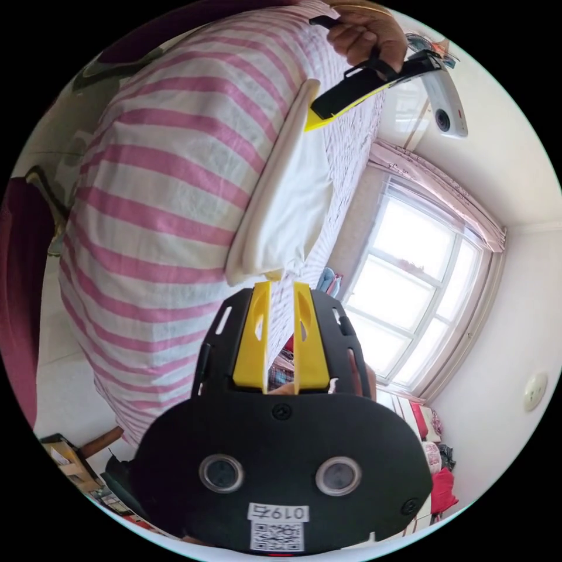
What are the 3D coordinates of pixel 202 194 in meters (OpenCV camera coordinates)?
(-0.065, -0.072, 0.112)

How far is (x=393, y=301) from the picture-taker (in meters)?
2.337

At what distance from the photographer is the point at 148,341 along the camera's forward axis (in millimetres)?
126

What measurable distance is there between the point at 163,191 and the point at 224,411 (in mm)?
138

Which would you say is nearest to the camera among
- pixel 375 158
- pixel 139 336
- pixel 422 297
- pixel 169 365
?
pixel 139 336

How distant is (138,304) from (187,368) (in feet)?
0.418

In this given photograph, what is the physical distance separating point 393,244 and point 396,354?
1931 mm

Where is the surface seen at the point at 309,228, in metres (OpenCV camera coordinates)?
(0.067, -0.146, 0.407)

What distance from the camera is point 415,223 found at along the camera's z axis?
200.1 cm

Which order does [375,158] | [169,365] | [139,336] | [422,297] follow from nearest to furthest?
[139,336] → [169,365] → [375,158] → [422,297]

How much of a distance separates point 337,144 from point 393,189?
7.792ft

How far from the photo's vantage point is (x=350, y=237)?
217.9 centimetres

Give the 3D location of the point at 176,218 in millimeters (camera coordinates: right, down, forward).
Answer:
(-83, -51, 106)

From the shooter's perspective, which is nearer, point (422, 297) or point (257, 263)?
point (257, 263)

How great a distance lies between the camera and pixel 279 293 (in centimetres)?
49.5

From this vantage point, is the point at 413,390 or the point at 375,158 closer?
the point at 375,158

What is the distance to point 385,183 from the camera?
6.177 feet

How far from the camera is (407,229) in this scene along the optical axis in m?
2.060

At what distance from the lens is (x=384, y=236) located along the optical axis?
2.179 m

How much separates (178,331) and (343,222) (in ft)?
7.904

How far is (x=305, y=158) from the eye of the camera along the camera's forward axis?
211 mm

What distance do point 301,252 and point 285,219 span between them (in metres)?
0.189

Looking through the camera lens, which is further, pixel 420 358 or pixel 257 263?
pixel 420 358
